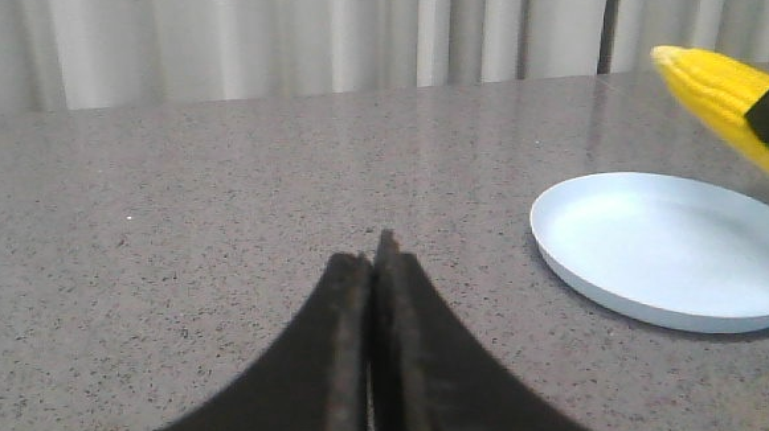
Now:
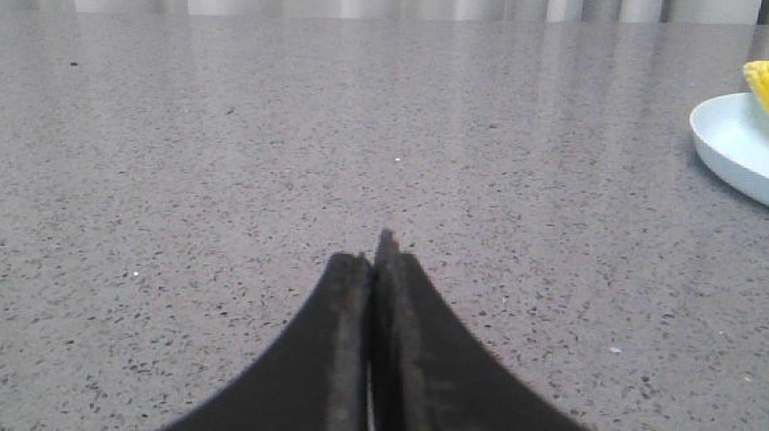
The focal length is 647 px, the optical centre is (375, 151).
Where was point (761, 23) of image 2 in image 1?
[602, 72]
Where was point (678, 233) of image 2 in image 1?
[520, 337]
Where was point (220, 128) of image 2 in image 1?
[113, 263]
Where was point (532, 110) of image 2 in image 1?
[404, 203]
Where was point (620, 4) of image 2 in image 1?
[481, 62]
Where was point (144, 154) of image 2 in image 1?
[40, 307]
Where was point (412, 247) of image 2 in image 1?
hidden
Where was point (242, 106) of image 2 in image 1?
[133, 230]
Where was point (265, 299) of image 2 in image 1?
out of view
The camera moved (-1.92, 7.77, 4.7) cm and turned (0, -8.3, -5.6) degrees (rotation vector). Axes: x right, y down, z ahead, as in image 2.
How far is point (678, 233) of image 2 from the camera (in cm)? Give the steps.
In image 1: (520, 337)
Lens distortion: small
Without the rotation = (520, 337) rotated by (0, 8.3, 5.6) degrees = (602, 363)
Shift in y = 363 - 233 = 130 px
Pixels from centre = 363 - 151 = 212 px
Depth = (focal length * move down - pixels from centre * move ahead) / shift = (647 * 7.77 - 212 * 4.7) / 130 = (5027.19 - 996.4) / 130 = 4030.79 / 130 = 31.0 cm
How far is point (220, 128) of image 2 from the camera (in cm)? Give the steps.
In image 1: (113, 263)
Lens distortion: small
Without the rotation = (113, 263) rotated by (0, 8.3, 5.6) degrees = (208, 237)
Shift in y = 237 - 128 = 109 px
Pixels from centre = 237 - 151 = 86 px
Depth = (focal length * move down - pixels from centre * move ahead) / shift = (647 * 7.77 - 86 * 4.7) / 109 = (5027.19 - 404.2) / 109 = 4622.99 / 109 = 42.4 cm
